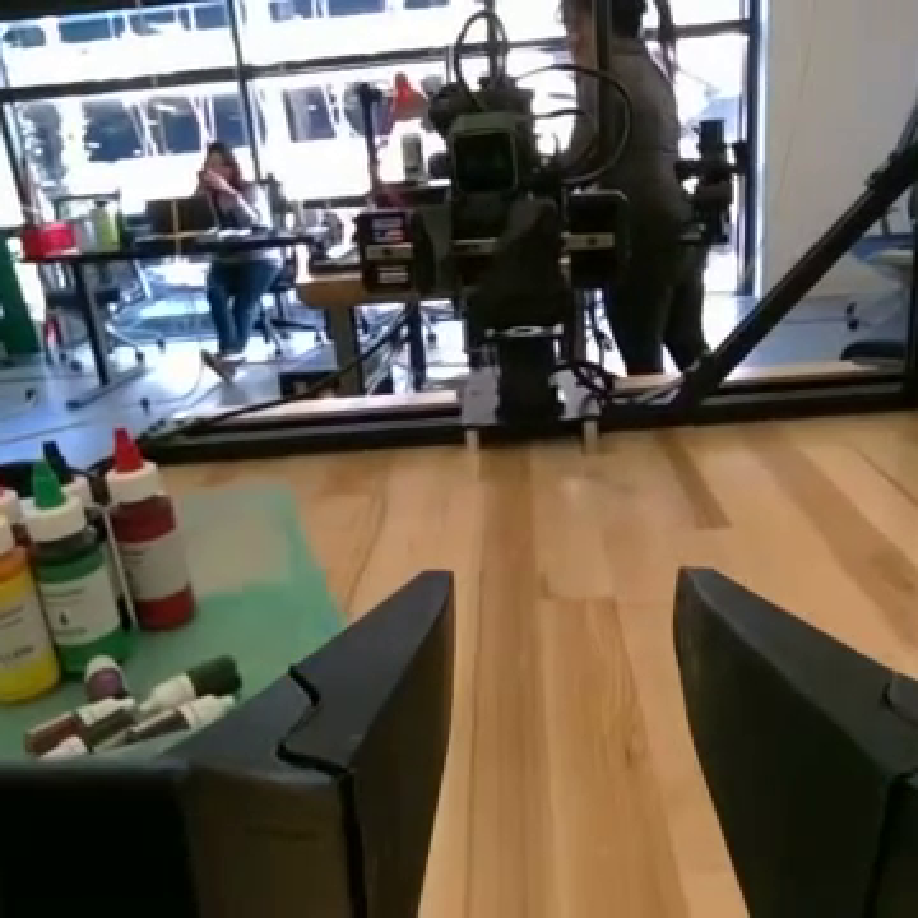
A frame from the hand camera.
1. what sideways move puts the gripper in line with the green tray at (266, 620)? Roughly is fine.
Measured left/right from the fingertips, the green tray sits 14 centimeters to the left.
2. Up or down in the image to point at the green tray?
Going by the hand-eye camera, the hand must shift toward the green tray down.
